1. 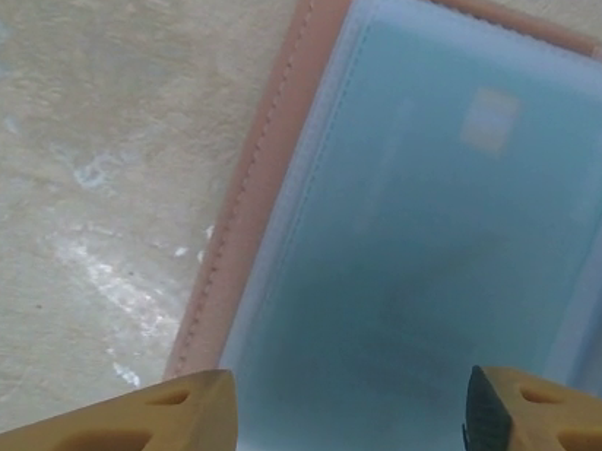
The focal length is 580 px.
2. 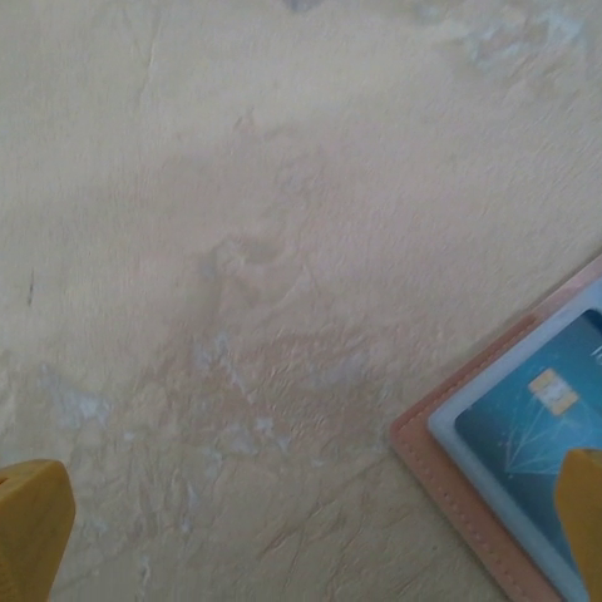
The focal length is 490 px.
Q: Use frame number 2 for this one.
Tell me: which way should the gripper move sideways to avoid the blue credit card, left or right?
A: Left.
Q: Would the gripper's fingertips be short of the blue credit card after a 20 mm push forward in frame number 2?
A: Yes.
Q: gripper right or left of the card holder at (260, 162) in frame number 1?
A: Right.
